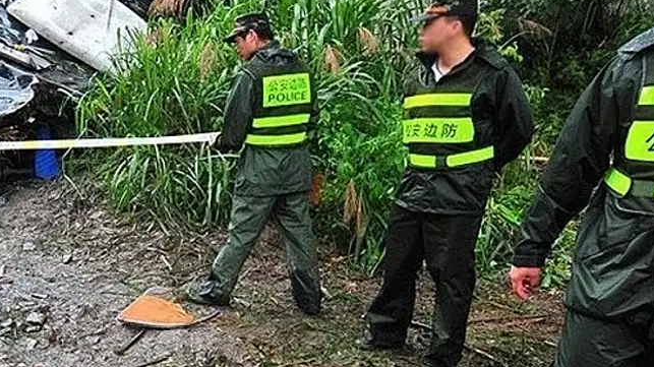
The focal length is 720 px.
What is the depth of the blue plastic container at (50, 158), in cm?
505.1
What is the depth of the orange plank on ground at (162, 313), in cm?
333.6
